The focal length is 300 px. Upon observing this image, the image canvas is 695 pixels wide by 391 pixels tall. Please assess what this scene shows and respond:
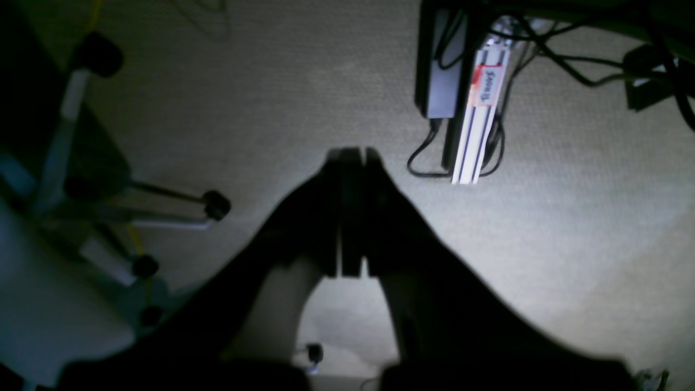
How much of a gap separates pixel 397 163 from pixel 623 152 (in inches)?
20.90

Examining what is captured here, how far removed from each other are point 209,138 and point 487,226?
79.0cm

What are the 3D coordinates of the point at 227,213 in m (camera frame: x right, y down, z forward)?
(-0.379, 0.044, 0.886)

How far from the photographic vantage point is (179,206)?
89.1 cm

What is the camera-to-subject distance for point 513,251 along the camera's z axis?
88.0cm

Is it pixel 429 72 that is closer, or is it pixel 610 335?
pixel 429 72

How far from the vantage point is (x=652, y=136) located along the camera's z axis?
665 mm

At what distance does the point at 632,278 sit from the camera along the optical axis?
2.943 feet

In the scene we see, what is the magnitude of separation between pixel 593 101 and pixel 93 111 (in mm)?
1192

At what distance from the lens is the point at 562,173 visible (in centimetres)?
73.0

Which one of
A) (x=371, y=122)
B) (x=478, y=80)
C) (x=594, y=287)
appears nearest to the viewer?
(x=478, y=80)

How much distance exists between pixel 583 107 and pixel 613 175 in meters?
0.216

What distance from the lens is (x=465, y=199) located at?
795 millimetres

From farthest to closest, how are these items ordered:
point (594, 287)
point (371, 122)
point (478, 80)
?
point (594, 287)
point (371, 122)
point (478, 80)

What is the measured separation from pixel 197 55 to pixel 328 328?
101.1 cm

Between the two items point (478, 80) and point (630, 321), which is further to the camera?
point (630, 321)

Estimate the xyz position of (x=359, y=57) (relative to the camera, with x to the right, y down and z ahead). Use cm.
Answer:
(1.2, -30.2, 63.0)

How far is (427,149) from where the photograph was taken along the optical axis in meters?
0.727

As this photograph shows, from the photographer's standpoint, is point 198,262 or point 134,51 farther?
point 198,262

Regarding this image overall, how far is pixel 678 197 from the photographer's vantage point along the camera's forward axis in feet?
2.433

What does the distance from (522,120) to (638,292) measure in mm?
757

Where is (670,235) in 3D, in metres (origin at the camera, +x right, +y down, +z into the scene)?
(0.884, 0.103, 0.807)

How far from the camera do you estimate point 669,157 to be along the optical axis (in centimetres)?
68.7
